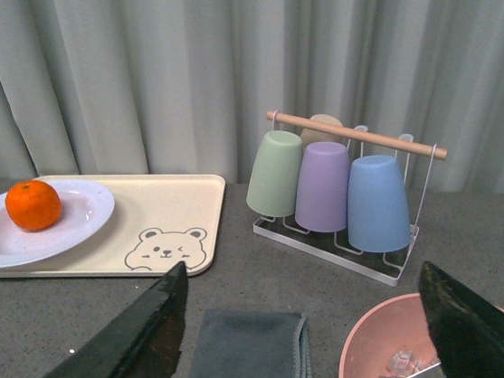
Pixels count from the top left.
(1) How far does the arm still need to advance before the fingertips are even with the grey cloth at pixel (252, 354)?
Solution: about 6.4 inches
(2) How far left/right, up/down and in/out from the fingertips is the pink bowl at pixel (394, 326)?
Solution: right 4.4 inches, then down 8.2 inches, then forward 6.0 inches
(3) Report the horizontal and vertical correction that brings the gripper in line with the grey cloth.
Solution: left 1.0 inches, then down 10.5 inches
